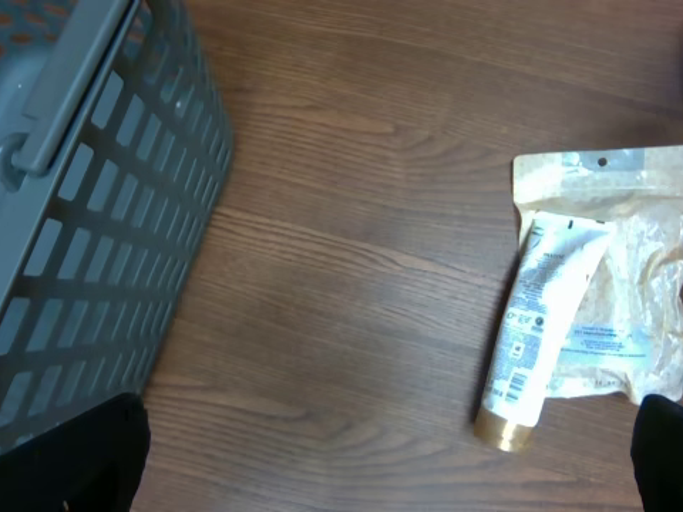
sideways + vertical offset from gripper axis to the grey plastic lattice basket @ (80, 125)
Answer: The alignment correction needed for the grey plastic lattice basket @ (80, 125) in the tool frame is 0.126m left and 0.038m up.
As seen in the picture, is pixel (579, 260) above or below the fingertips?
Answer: Pixel (579, 260) appears above the fingertips in the picture.
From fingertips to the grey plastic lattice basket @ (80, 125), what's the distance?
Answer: The grey plastic lattice basket @ (80, 125) is located 0.180m from the end effector's fingertips.
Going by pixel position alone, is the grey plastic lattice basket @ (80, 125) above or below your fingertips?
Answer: The grey plastic lattice basket @ (80, 125) appears above the fingertips in the picture.
